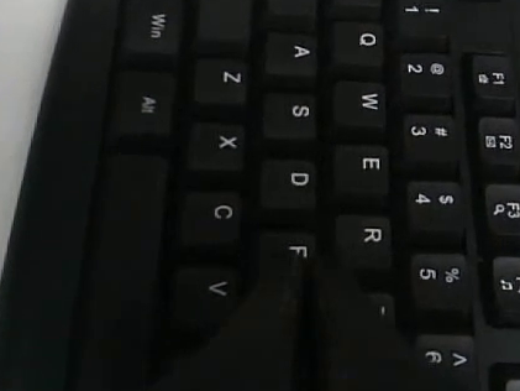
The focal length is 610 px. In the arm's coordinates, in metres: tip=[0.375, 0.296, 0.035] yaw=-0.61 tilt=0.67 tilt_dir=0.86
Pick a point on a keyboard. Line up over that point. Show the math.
Keyboard: at (225, 45)
Spot straight below the gripper: (293, 331)
Error right in the image ≈ -0.020 m
Error up in the image ≈ 0.075 m
Image right, in the arm's axes = (cos(yaw), sin(yaw)) = (cos(-0.61), sin(-0.61)) = (0.820, -0.573)
Image up, in the arm's axes = (-sin(yaw), cos(yaw)) = (0.573, 0.820)
Move = error right · image right + error up · image up = -0.020 · (0.820, -0.573) + 0.075 · (0.573, 0.820) = (0.027, 0.073) m
Goal = tip + move = (0.375, 0.296) + (0.027, 0.073) = (0.402, 0.369) m
Distance to move = √(0.027² + 0.073²) = 0.078 m
Lined up to begin with (within 0.02 m)? 0.078 ≥ 0.02, so no
